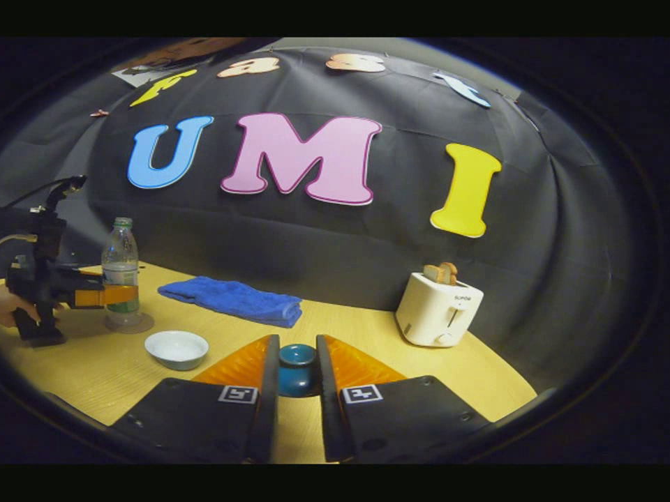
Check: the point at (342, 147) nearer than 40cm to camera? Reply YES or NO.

NO

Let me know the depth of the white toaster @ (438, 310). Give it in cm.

~35.9cm

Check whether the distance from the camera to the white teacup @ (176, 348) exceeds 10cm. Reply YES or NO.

YES

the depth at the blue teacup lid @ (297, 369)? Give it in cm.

~10.7cm

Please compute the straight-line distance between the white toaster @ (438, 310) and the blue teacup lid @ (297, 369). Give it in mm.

~331mm

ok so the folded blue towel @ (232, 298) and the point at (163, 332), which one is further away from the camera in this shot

the folded blue towel @ (232, 298)

